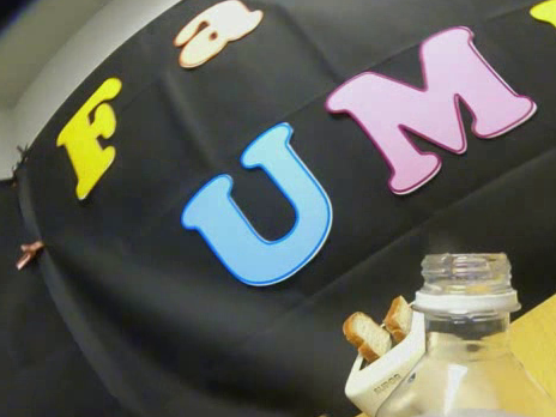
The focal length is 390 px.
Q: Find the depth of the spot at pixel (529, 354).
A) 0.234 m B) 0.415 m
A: B)
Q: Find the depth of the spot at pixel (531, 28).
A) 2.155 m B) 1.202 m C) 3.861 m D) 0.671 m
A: D)
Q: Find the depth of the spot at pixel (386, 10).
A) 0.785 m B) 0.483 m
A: A)
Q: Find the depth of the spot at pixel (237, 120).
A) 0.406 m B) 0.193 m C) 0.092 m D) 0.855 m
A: D)
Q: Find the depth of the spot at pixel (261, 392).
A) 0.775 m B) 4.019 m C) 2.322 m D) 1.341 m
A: A)
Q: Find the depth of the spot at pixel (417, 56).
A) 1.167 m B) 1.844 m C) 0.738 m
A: C)
